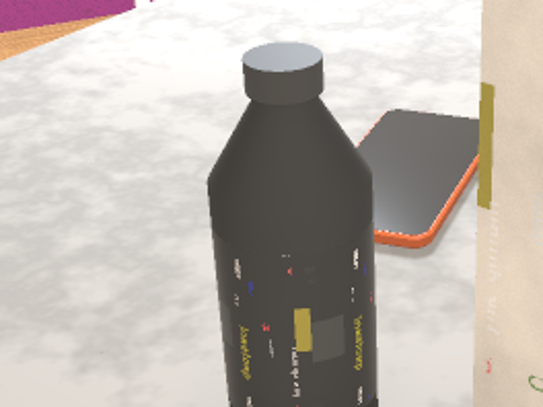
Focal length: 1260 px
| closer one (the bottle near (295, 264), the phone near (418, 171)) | bottle |
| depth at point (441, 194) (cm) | 70.4 |
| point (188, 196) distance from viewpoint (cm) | 73.9 |
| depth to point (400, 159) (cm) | 74.7 |
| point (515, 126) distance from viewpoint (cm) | 44.1 |
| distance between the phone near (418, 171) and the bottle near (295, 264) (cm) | 27.0 |
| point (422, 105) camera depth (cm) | 83.5 |
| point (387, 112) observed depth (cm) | 80.9 |
